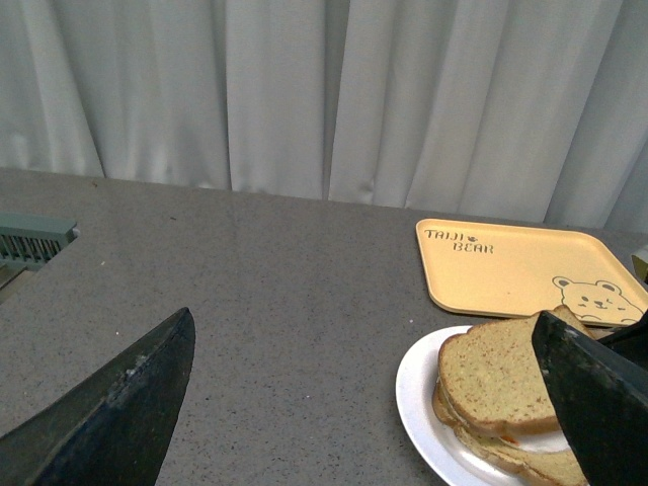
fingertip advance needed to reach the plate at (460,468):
11.4 cm.
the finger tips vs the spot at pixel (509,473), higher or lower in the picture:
Higher.
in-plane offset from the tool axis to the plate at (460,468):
10.2 cm right, then 24.6 cm down.
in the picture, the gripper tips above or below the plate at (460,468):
Above.
